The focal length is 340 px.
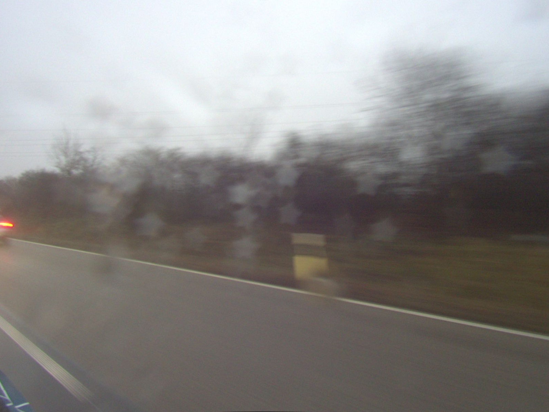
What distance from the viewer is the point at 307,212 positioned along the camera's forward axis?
12.1 m

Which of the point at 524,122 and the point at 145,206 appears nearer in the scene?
the point at 524,122

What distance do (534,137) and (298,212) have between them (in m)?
6.83

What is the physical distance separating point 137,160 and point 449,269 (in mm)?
16677

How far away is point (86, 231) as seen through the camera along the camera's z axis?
20.7m

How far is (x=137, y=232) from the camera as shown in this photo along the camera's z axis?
17142 millimetres

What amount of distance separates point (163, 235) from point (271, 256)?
279 inches

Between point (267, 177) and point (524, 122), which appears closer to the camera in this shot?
point (524, 122)

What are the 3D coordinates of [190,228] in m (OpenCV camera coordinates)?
(-3.64, 0.95, 14.84)

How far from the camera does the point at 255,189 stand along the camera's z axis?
13.7 meters

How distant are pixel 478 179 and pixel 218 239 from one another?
28.1ft

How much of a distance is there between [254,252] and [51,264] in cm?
592

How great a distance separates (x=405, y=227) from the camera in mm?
9407

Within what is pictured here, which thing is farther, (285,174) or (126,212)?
(126,212)

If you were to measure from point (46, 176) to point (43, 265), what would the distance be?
27319mm

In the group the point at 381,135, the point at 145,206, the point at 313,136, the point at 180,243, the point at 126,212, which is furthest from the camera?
the point at 126,212

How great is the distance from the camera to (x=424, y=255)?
8161 mm

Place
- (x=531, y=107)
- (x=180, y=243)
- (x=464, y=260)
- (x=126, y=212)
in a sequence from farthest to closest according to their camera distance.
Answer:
(x=126, y=212)
(x=180, y=243)
(x=531, y=107)
(x=464, y=260)

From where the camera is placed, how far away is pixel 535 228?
7.76m

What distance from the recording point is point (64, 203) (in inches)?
1079

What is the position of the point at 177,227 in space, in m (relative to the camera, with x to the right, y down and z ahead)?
(-4.47, 0.95, 15.65)

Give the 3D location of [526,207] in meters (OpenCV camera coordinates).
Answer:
(6.17, 0.04, 8.56)

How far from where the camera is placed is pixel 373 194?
10.7 meters
